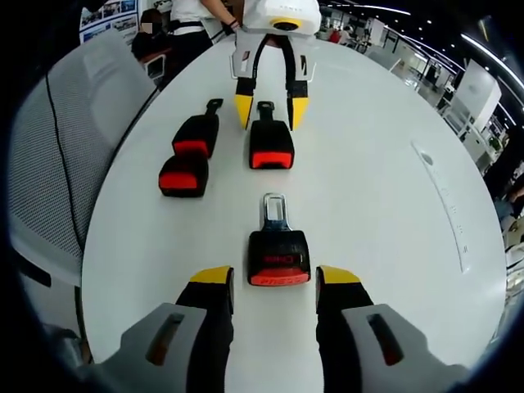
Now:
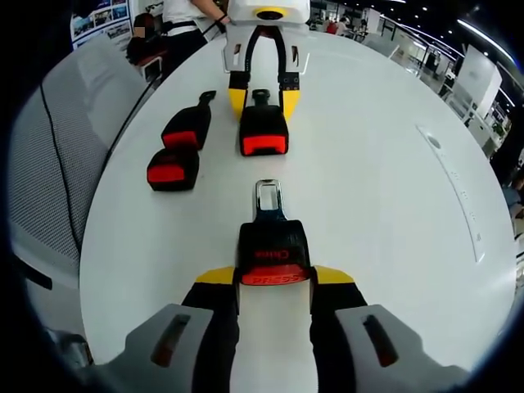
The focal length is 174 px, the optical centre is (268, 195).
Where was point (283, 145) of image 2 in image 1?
[289, 160]
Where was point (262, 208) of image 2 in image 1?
[269, 218]
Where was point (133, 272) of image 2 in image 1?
[142, 273]
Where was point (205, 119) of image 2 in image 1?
[214, 128]
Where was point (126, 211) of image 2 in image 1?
[134, 213]
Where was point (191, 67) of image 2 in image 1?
[197, 70]
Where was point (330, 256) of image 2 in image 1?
[327, 263]
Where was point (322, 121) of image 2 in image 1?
[324, 136]
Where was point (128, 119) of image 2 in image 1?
[134, 119]
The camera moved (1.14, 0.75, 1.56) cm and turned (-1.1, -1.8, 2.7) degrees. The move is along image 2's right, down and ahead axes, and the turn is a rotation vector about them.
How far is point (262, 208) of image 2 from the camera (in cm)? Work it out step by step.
In image 1: (269, 218)
Lens distortion: small
Without the rotation = (269, 218) rotated by (1.1, 1.8, -2.7) degrees = (275, 214)
Disparity in x = 275 − 262 = 13 px
Pixels from centre = 275 − 268 = 7 px
Depth = (focal length × move right − pixels from centre × move ahead) ÷ disparity = (174 × 1.14 − 7 × 1.56) ÷ 13 = (198.36 − 10.92) ÷ 13 = 187.44 ÷ 13 = 14.4 cm
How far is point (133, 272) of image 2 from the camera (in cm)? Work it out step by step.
In image 1: (142, 273)
Lens distortion: too large to triangulate
Depth ≈ 11.6 cm
